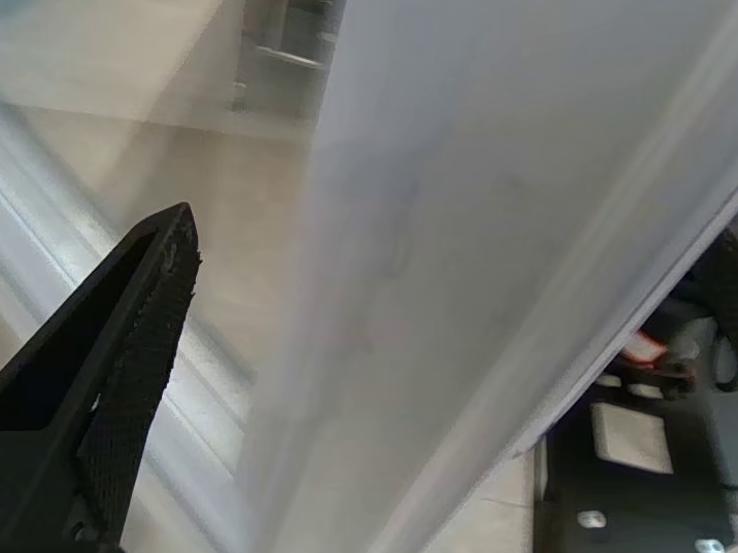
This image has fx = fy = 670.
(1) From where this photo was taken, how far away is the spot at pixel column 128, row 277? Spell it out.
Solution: four inches
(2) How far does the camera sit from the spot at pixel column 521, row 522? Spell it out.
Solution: twenty inches
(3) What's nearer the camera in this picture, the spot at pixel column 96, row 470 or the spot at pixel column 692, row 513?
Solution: the spot at pixel column 96, row 470
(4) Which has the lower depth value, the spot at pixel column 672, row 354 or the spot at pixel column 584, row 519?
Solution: the spot at pixel column 584, row 519
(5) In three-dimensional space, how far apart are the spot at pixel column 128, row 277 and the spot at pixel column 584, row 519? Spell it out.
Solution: seventeen inches
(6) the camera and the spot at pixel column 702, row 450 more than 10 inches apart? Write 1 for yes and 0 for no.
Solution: 1
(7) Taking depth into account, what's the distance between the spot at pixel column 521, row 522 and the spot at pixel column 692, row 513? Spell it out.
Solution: five inches
